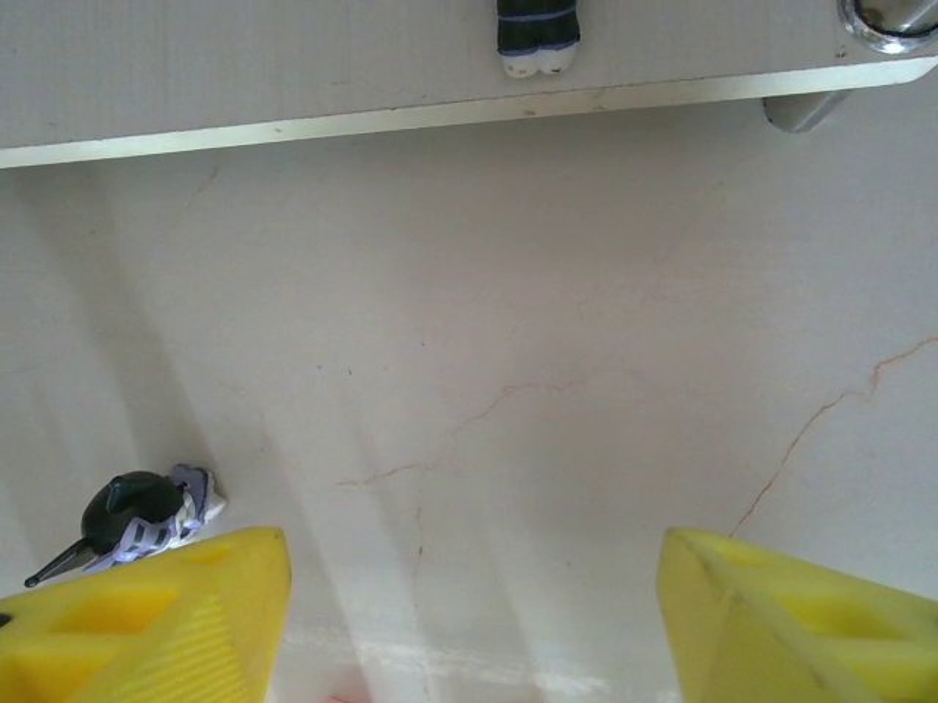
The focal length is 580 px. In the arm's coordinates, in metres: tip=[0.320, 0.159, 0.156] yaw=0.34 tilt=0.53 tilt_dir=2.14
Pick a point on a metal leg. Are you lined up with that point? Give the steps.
Metal leg: pixel (887, 25)
Going straight down, the gripper lands at: (517, 452)
Offset right in the image ≈ 0.104 m
Offset up in the image ≈ 0.126 m
Image right, in the arm's axes = (cos(yaw), sin(yaw)) = (cos(0.34), sin(0.34)) = (0.943, 0.333)
Image up, in the arm's axes = (-sin(yaw), cos(yaw)) = (-0.333, 0.943)
Move = offset right · image right + offset up · image up = 0.104 · (0.943, 0.333) + 0.126 · (-0.333, 0.943) = (0.056, 0.153) m
Goal = tip + move = (0.320, 0.159) + (0.056, 0.153) = (0.376, 0.312) m
Length of the move = √(0.056² + 0.153²) = 0.163 m
Lined up (within 0.02 m)? 0.163 ≥ 0.02, so no
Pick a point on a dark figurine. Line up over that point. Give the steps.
Dark figurine: pixel (144, 513)
Going straight down, the gripper lands at: (517, 452)
Offset right in the image ≈ -0.135 m
Offset up in the image ≈ -0.021 m
Image right, in the arm's axes = (cos(yaw), sin(yaw)) = (cos(0.34), sin(0.34)) = (0.943, 0.333)
Image up, in the arm's axes = (-sin(yaw), cos(yaw)) = (-0.333, 0.943)
Move = offset right · image right + offset up · image up = -0.135 · (0.943, 0.333) + (-0.021) · (-0.333, 0.943) = (-0.120, -0.065) m
Goal = tip + move = (0.320, 0.159) + (-0.120, -0.065) = (0.200, 0.094) m
Length of the move = √((-0.120)² + (-0.065)²) = 0.136 m
Lined up already (within 0.02 m)? 0.136 ≥ 0.02, so no
